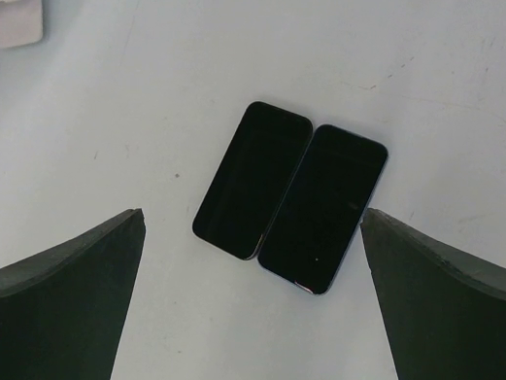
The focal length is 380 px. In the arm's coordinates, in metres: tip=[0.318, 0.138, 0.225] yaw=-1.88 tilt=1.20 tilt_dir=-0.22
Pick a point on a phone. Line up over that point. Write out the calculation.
Phone: pixel (307, 239)
Where the gripper would land: (310, 258)
Offset right in the picture ≈ -0.002 m
Offset up in the picture ≈ 0.017 m
Picture right, in the arm's axes = (cos(yaw), sin(yaw)) = (cos(-1.88), sin(-1.88)) = (-0.304, -0.953)
Picture up, in the arm's axes = (-sin(yaw), cos(yaw)) = (0.953, -0.304)
Move = offset right × picture right + offset up × picture up = -0.002 × (-0.304, -0.953) + 0.017 × (0.953, -0.304) = (0.017, -0.003) m
Goal = tip + move = (0.318, 0.138) + (0.017, -0.003) = (0.335, 0.135) m
Distance to move = √(0.017² + (-0.003)²) = 0.017 m
Lined up already (within 0.02 m)? 0.017 < 0.02, so yes
